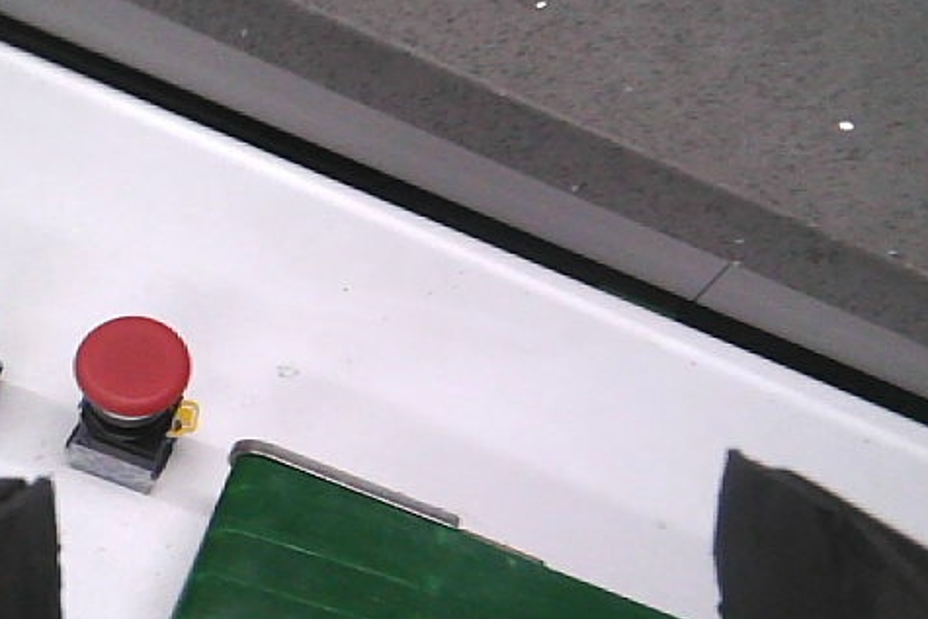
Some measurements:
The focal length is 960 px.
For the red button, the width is 37 millimeters.
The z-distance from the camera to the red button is 322 millimeters.
